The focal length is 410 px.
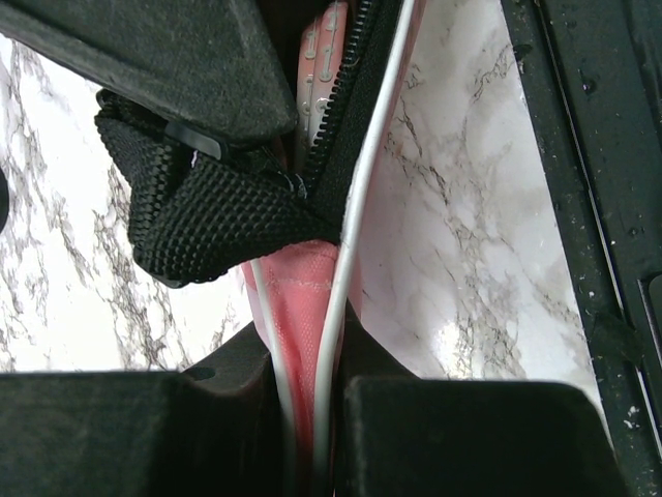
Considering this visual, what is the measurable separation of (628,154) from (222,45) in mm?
280

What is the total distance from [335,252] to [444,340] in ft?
0.825

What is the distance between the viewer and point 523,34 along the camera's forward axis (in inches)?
10.65

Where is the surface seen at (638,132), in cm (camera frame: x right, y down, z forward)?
(19.0, -7.6, 25.0)

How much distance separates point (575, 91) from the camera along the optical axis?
0.859 ft

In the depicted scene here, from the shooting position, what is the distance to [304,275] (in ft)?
0.239

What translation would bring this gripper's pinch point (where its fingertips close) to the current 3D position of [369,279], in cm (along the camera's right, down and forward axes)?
(3.5, 0.1, 17.1)

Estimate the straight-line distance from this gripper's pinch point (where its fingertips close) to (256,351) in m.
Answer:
0.059

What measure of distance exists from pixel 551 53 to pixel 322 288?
0.280 meters

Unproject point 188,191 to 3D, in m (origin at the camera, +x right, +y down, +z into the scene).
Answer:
(-0.026, -0.011, 0.073)

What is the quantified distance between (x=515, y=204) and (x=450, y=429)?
0.908 feet

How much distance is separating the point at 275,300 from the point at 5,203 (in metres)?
0.552

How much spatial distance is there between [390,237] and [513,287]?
3.72 inches

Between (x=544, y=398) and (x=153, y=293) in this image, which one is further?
(x=153, y=293)

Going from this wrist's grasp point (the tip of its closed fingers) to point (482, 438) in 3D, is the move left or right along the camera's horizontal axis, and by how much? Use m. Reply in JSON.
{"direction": "right", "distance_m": 0.018}

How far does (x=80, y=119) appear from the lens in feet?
1.384

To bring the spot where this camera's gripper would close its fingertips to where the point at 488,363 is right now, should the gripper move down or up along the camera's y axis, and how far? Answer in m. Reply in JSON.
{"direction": "down", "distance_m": 0.061}

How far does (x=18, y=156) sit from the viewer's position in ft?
1.520

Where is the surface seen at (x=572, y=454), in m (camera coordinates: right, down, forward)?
(0.018, 0.015, 0.030)

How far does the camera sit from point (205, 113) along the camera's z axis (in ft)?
0.212

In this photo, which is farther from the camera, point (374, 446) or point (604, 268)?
point (604, 268)

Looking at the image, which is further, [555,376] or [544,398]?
[555,376]

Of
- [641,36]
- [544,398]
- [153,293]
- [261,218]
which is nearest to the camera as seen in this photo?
[544,398]

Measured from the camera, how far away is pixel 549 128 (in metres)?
0.270

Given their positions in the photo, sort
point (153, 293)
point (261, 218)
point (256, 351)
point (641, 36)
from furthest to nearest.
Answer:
point (153, 293)
point (641, 36)
point (256, 351)
point (261, 218)

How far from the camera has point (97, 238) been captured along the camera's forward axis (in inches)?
16.76

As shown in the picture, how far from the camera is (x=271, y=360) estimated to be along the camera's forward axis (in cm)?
8.7
